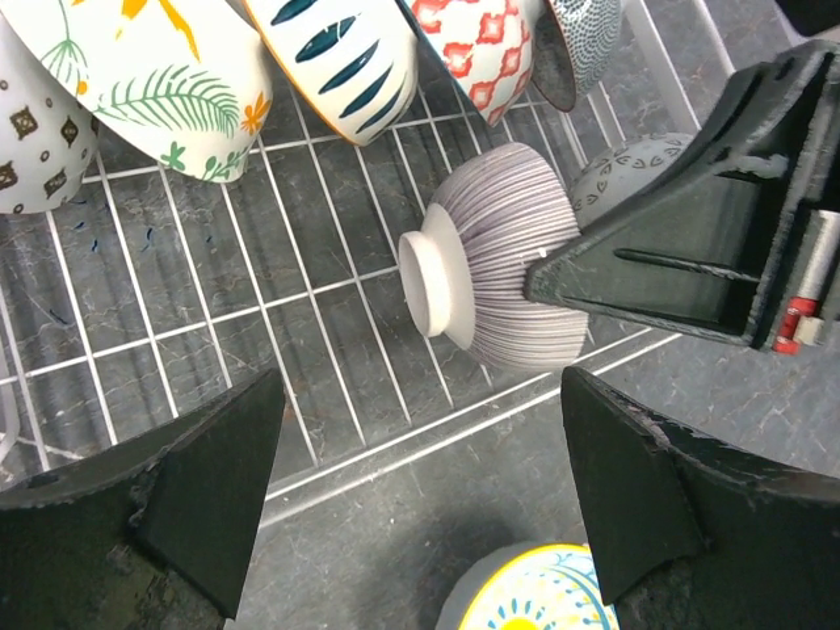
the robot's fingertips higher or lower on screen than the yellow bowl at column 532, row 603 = higher
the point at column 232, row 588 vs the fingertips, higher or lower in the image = lower
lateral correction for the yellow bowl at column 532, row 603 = right
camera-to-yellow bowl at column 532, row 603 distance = 11.2 inches
